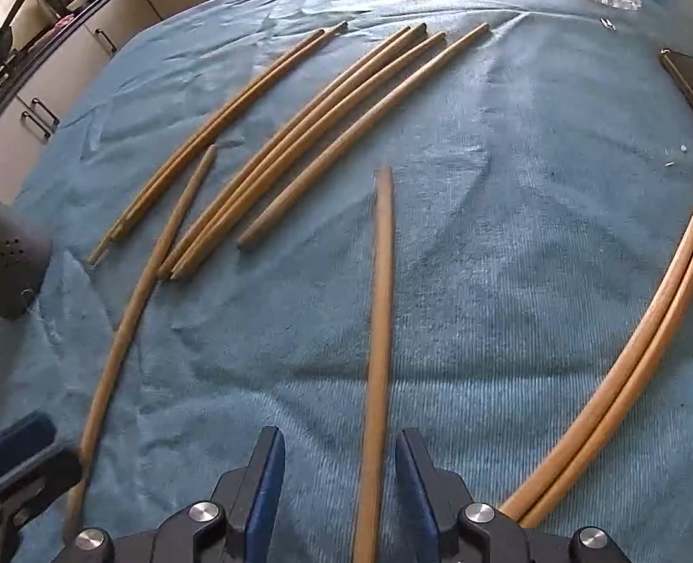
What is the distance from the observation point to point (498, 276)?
0.464 ft

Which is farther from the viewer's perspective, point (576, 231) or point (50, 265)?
point (50, 265)

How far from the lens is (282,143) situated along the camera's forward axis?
201 mm

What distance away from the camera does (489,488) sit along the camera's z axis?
0.350 ft

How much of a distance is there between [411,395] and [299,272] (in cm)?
6.9

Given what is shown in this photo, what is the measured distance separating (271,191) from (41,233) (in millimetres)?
201

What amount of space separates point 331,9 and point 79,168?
0.264 meters

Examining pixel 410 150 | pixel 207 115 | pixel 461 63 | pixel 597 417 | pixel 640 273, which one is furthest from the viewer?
pixel 207 115

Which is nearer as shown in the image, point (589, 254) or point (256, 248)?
point (589, 254)

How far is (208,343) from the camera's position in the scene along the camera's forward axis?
15.8 centimetres

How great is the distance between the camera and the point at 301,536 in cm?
11.3

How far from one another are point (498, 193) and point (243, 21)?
1.094ft

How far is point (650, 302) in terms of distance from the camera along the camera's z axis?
0.394 feet

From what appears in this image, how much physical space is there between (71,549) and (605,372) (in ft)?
0.546

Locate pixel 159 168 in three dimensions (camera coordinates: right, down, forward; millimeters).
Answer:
(-119, -77, 225)

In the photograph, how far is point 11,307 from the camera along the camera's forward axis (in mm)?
207

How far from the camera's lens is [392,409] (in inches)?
5.04

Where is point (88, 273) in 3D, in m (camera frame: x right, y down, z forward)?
(-0.161, -0.010, 0.206)

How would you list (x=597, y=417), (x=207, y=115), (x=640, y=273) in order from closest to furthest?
(x=597, y=417)
(x=640, y=273)
(x=207, y=115)

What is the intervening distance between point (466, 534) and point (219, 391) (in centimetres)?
11.1

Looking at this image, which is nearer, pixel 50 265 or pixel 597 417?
pixel 597 417

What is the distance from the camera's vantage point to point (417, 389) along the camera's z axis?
0.424 feet

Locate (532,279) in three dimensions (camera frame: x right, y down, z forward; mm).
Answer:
(71, -2, 137)
